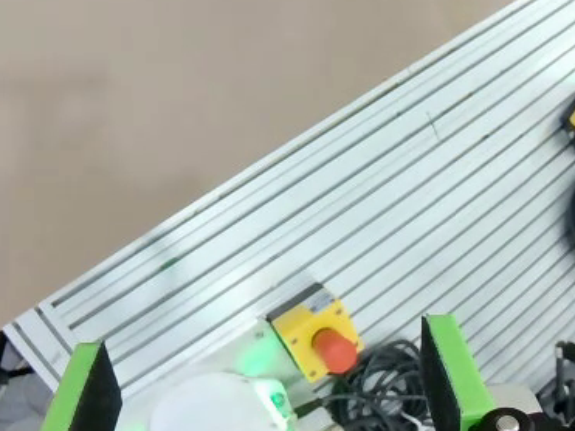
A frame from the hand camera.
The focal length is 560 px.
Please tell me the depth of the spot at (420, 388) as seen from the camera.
702 mm
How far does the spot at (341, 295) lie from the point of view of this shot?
658 mm
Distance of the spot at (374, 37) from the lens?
453 mm
